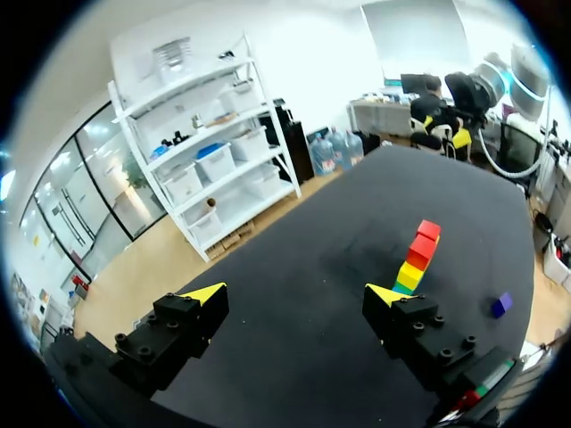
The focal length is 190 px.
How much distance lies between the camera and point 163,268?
1.582 metres

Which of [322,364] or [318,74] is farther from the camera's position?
[318,74]

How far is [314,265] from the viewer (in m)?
0.367

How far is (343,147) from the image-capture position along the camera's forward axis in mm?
1924

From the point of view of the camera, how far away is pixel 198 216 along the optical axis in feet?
4.767

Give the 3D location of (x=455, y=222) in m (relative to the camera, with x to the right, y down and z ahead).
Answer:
(0.386, 0.011, 0.327)

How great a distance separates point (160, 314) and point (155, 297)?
1.898 meters

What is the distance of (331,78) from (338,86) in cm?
18.0

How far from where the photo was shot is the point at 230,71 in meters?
1.252

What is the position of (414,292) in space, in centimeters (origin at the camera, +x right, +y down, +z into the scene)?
(20.6, 12.7, 25.6)

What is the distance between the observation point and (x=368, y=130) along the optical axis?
284.0 centimetres

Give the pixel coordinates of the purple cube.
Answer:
(500, 305)

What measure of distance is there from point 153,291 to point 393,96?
362.4 cm

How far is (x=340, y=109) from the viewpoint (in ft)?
7.771

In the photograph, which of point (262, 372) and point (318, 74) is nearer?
point (262, 372)

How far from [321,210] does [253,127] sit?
65.08 inches

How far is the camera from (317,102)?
2142 millimetres

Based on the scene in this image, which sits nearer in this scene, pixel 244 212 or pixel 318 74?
pixel 244 212
